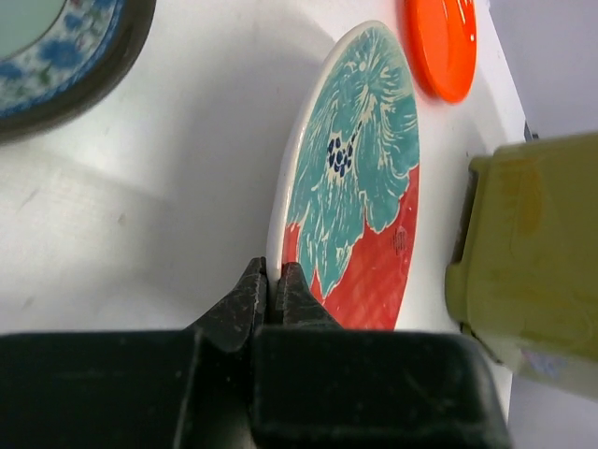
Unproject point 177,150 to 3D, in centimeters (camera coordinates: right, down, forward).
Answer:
(-5.1, -3.5, 16.4)

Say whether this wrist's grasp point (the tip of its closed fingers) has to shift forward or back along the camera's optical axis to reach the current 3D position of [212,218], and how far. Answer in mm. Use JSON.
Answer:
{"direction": "forward", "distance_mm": 30}

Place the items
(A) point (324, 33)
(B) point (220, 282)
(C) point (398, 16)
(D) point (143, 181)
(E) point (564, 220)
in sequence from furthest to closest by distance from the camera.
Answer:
(E) point (564, 220) > (C) point (398, 16) > (A) point (324, 33) > (B) point (220, 282) > (D) point (143, 181)

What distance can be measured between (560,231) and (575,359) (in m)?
0.125

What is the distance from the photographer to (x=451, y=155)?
16.16 inches

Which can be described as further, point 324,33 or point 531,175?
point 531,175

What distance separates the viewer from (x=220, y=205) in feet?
0.599

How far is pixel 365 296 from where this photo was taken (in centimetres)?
23.9

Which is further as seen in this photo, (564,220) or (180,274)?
(564,220)

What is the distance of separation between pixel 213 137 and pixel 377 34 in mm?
95

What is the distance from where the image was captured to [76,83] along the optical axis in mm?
123

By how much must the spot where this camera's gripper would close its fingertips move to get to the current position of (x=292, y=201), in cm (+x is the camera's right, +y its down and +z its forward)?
(0.6, -2.8, 0.8)

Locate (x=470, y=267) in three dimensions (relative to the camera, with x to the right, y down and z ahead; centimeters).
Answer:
(19.3, 4.3, 39.4)

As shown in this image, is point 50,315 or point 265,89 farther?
point 265,89

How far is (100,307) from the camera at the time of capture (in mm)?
143

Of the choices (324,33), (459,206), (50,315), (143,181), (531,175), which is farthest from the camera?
(459,206)

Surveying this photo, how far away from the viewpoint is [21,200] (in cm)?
12.3

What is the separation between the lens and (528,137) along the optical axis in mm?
745

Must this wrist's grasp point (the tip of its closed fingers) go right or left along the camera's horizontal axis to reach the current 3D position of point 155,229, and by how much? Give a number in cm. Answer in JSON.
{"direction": "left", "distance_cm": 5.4}

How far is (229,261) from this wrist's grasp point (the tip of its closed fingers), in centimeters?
4.7

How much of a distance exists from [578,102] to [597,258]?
0.528 m

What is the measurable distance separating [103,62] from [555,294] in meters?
0.389

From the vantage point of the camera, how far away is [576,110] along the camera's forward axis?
70.2 cm

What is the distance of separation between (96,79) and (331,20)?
0.173 m

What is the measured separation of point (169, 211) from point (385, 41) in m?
0.140

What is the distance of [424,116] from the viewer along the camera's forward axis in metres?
0.353

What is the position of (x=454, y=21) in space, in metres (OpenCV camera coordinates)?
(0.172, -0.217, 0.383)
